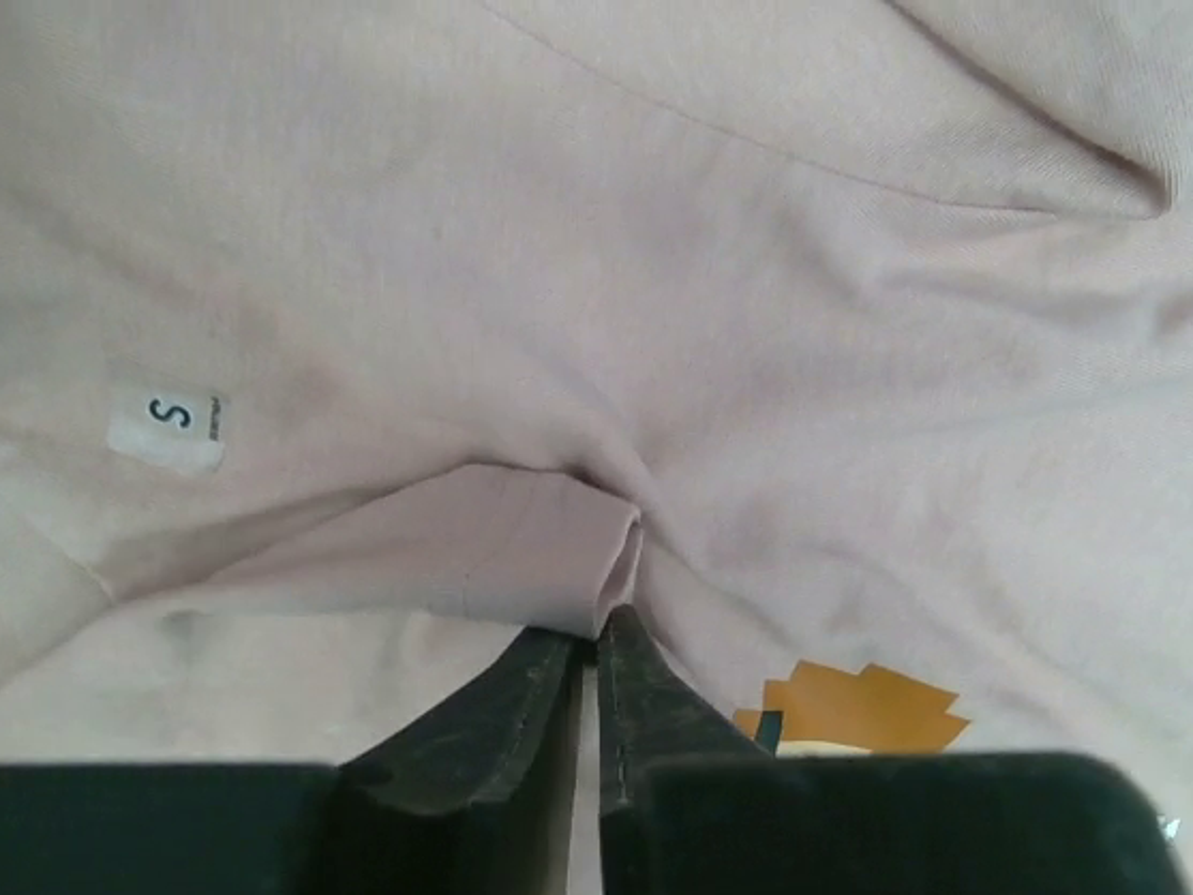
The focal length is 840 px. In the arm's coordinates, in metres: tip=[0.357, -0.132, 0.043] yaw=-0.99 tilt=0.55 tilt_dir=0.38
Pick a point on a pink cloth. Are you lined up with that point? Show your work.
Pink cloth: pixel (577, 538)
Where the gripper would land: (578, 558)
Gap right in the image: about -0.001 m
Gap up in the image: about 0.011 m
Image right, in the arm's axes = (cos(yaw), sin(yaw)) = (cos(-0.99), sin(-0.99)) = (0.549, -0.836)
Image up, in the arm's axes = (-sin(yaw), cos(yaw)) = (0.836, 0.549)
Move = gap right * image right + gap up * image up = -0.001 * (0.549, -0.836) + 0.011 * (0.836, 0.549) = (0.009, 0.007) m
Goal = tip + move = (0.357, -0.132) + (0.009, 0.007) = (0.366, -0.125) m
Length of the move = sqrt(0.009^2 + 0.007^2) = 0.011 m
Lined up (within 0.02 m)? 0.011 < 0.02, so yes
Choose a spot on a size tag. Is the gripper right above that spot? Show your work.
Size tag: pixel (170, 425)
Where the gripper would land: (578, 558)
Gap right in the image: about -0.076 m
Gap up in the image: about 0.031 m
Image right, in the arm's axes = (cos(yaw), sin(yaw)) = (cos(-0.99), sin(-0.99)) = (0.549, -0.836)
Image up, in the arm's axes = (-sin(yaw), cos(yaw)) = (0.836, 0.549)
Move = gap right * image right + gap up * image up = -0.076 * (0.549, -0.836) + 0.031 * (0.836, 0.549) = (-0.016, 0.081) m
Goal = tip + move = (0.357, -0.132) + (-0.016, 0.081) = (0.341, -0.051) m
Length of the move = sqrt((-0.016)^2 + 0.081^2) = 0.083 m
Lined up (within 0.02 m)? 0.083 >= 0.02, so no
